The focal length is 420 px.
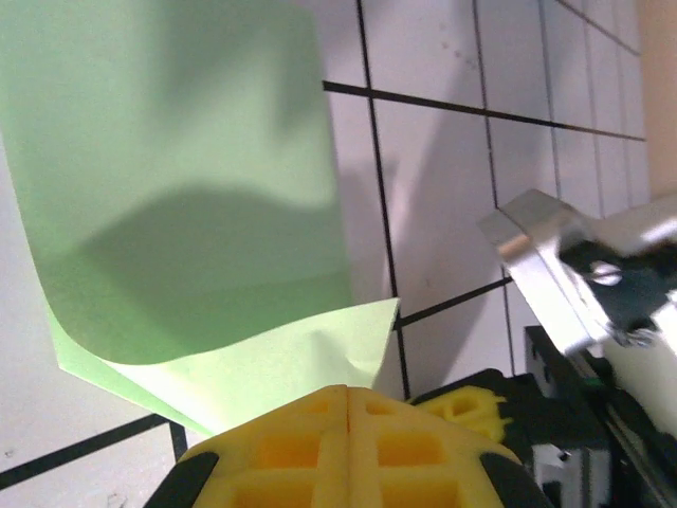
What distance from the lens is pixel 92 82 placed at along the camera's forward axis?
10.7 centimetres

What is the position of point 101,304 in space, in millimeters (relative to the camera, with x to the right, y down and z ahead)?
(-60, 12, 107)

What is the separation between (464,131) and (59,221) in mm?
195

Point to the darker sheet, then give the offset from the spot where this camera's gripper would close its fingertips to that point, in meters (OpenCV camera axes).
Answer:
(181, 180), offset (-0.047, -0.056, 0.028)

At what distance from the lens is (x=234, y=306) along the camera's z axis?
5.18 inches

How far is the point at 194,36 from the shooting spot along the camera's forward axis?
125 millimetres

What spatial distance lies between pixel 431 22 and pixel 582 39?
23.9cm

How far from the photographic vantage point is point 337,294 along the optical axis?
0.529ft

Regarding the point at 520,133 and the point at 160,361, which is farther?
the point at 520,133

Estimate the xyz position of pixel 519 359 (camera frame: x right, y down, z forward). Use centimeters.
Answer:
(11.5, 6.5, 26.2)

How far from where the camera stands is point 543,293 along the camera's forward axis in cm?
11.3

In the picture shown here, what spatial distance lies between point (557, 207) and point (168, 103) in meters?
0.114

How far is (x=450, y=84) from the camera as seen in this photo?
21.8cm

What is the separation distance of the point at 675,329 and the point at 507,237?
4.5 cm

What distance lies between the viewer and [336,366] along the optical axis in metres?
0.145

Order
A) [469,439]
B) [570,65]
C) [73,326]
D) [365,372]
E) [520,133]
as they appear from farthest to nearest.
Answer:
[570,65], [520,133], [365,372], [73,326], [469,439]

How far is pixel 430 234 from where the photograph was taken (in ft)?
0.664

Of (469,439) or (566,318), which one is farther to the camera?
(566,318)
